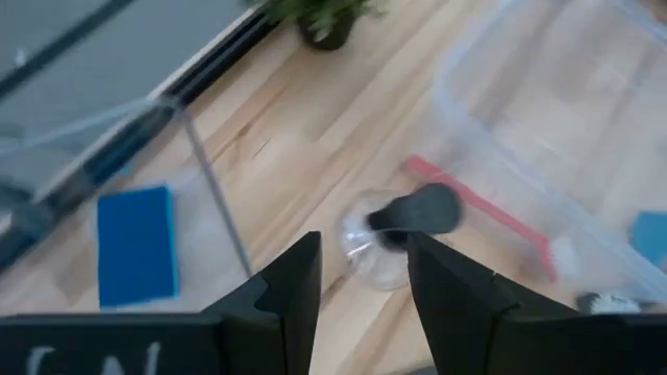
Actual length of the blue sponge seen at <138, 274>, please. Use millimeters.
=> 101 mm
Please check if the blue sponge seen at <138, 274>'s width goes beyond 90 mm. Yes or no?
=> no
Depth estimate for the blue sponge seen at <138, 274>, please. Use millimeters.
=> 300 mm
